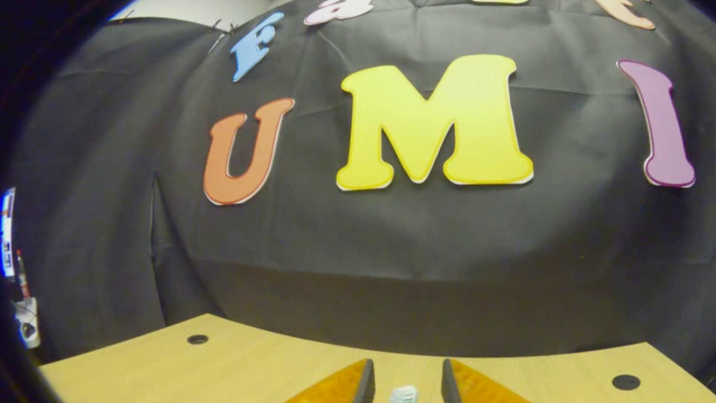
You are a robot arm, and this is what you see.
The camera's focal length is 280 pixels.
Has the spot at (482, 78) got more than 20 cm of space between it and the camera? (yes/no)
yes

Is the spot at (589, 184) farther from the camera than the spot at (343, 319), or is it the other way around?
the spot at (343, 319)

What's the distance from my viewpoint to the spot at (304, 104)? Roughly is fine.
59 cm

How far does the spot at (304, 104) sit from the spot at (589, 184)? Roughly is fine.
59 cm

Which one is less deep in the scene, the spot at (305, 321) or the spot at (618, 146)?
the spot at (618, 146)

